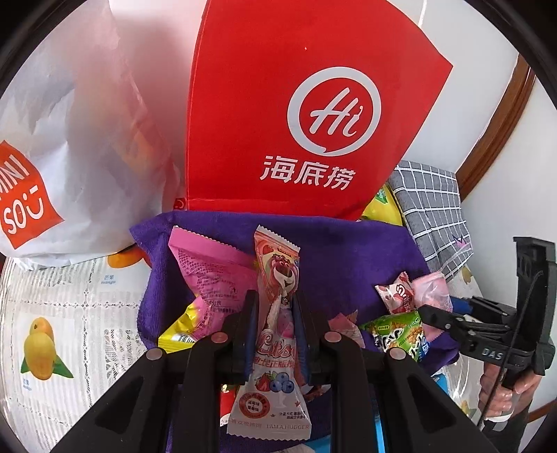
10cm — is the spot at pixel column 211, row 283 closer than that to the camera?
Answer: No
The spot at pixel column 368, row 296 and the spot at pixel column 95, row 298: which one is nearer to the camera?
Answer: The spot at pixel column 95, row 298
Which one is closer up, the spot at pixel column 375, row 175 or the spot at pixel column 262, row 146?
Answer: The spot at pixel column 262, row 146
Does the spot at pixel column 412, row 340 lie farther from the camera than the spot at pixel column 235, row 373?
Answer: Yes
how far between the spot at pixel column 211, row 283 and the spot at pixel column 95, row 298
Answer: 13.0cm
